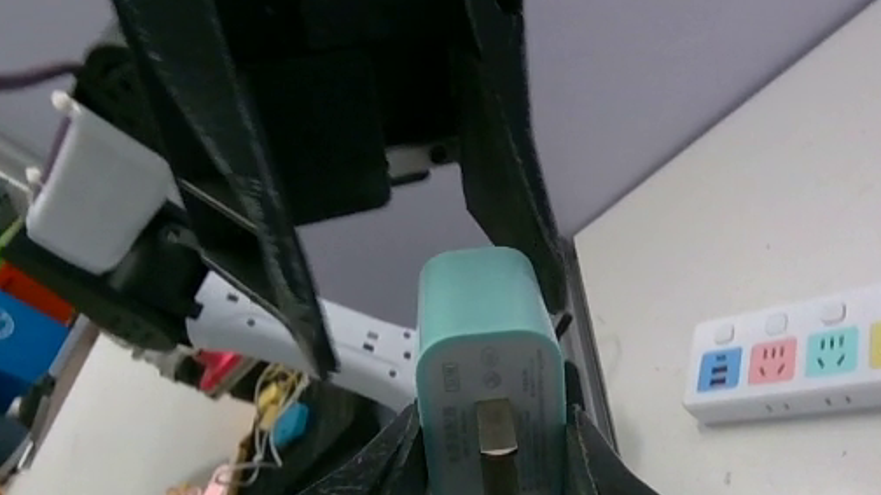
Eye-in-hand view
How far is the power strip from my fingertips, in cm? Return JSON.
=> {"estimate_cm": 36}
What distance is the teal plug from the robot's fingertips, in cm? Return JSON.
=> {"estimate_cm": 3}
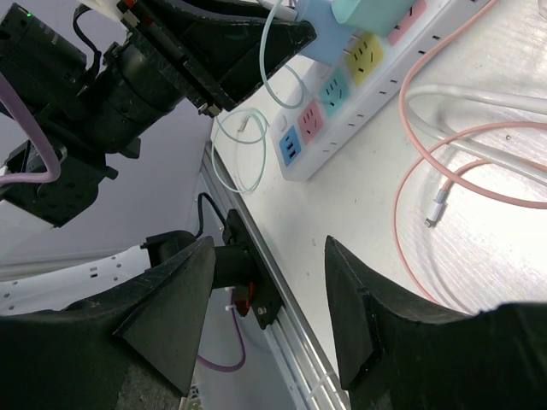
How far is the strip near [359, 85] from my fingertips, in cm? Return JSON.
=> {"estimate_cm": 18}
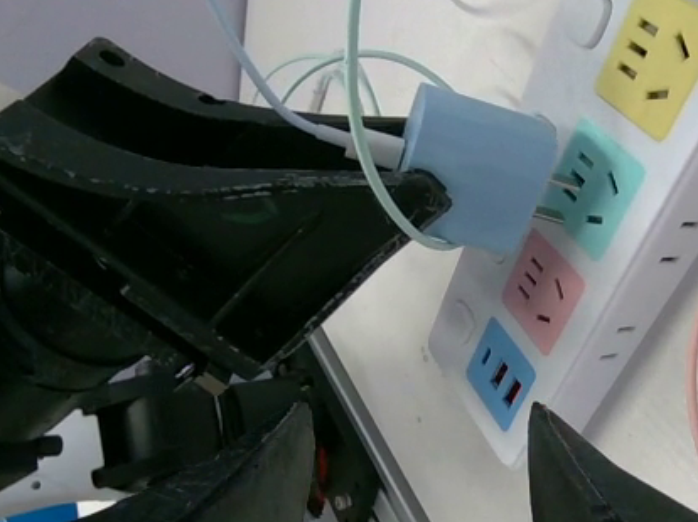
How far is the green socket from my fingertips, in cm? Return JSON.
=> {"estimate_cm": 10}
